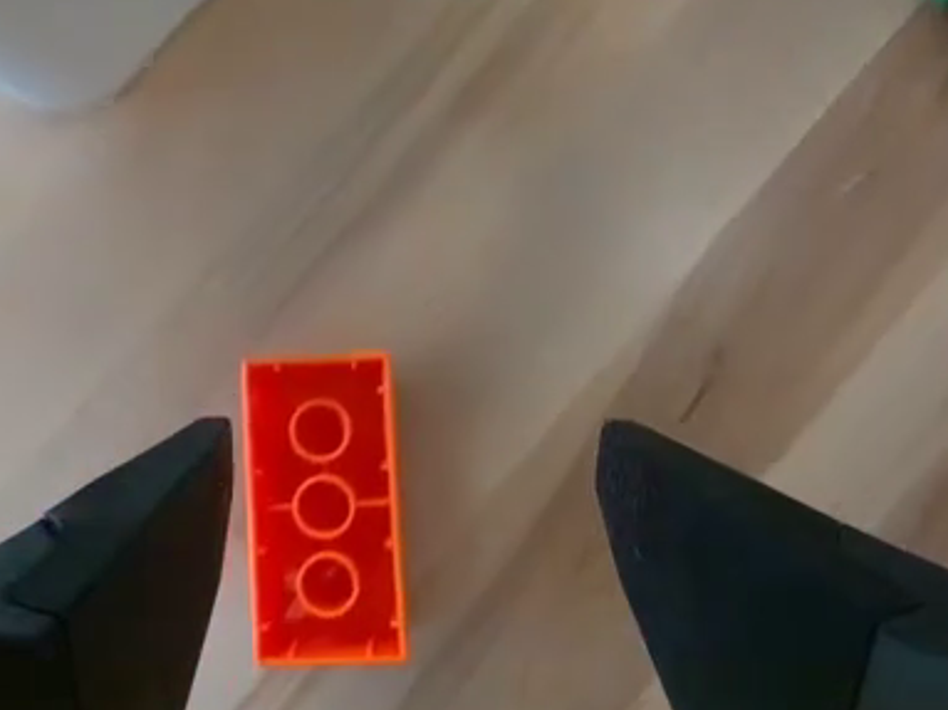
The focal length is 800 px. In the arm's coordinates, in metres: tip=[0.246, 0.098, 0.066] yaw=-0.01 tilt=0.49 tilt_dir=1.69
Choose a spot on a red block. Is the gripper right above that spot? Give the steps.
Red block: pixel (320, 515)
Spot straight below the gripper: (425, 448)
Offset right in the image ≈ -0.023 m
Offset up in the image ≈ -0.014 m
Image right, in the arm's axes = (cos(yaw), sin(yaw)) = (cos(-0.01), sin(-0.01)) = (1.000, -0.010)
Image up, in the arm's axes = (-sin(yaw), cos(yaw)) = (0.010, 1.000)
Move = offset right × image right + offset up × image up = -0.023 × (1.000, -0.010) + (-0.014) × (0.010, 1.000) = (-0.023, -0.014) m
Goal = tip + move = (0.246, 0.098) + (-0.023, -0.014) = (0.223, 0.084) m
Length of the move = √((-0.023)² + (-0.014)²) = 0.027 m
Lined up (within 0.02 m)? 0.027 ≥ 0.02, so no
